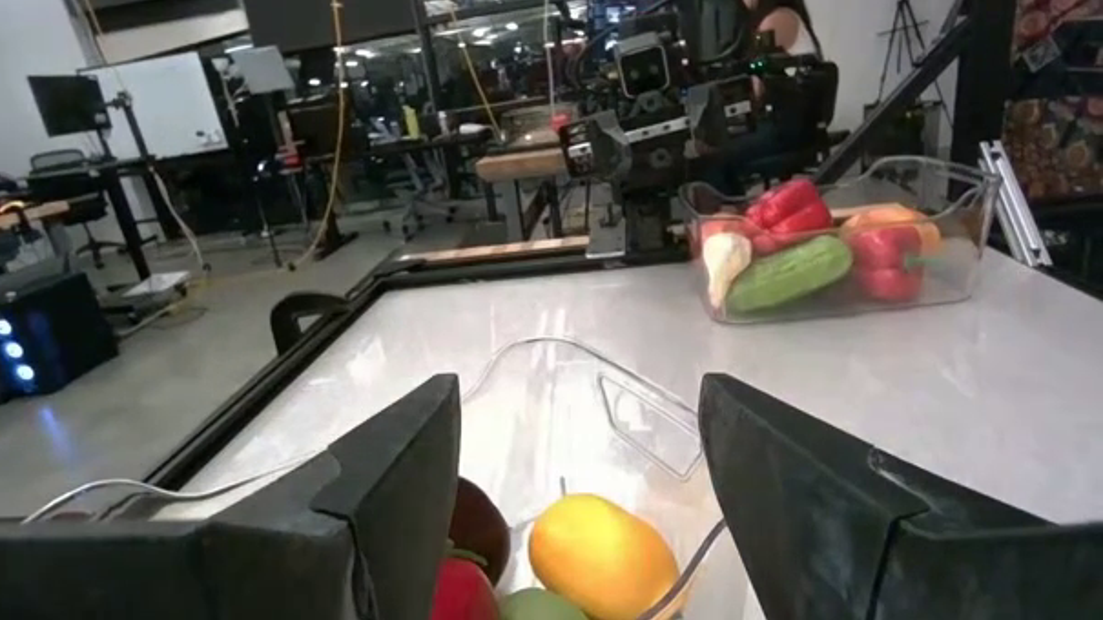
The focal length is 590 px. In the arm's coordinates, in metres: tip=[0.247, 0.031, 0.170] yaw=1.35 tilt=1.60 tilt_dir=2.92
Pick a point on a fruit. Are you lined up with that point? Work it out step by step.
Fruit: at (598, 551)
Spot straight below the gripper: below the image
Offset right in the image ≈ 0.004 m
Offset up in the image ≈ 0.107 m
Image right, in the arm's axes = (cos(yaw), sin(yaw)) = (cos(1.35), sin(1.35)) = (0.219, 0.976)
Image up, in the arm's axes = (-sin(yaw), cos(yaw)) = (-0.976, 0.219)
Move = offset right × image right + offset up × image up = 0.004 × (0.219, 0.976) + 0.107 × (-0.976, 0.219) = (-0.104, 0.027) m
New position = tip + move = (0.247, 0.031) + (-0.104, 0.027) = (0.143, 0.058) m
Distance to move = √((-0.104)² + 0.027²) = 0.107 m
Lined up (within 0.02 m)? 0.107 ≥ 0.02, so no
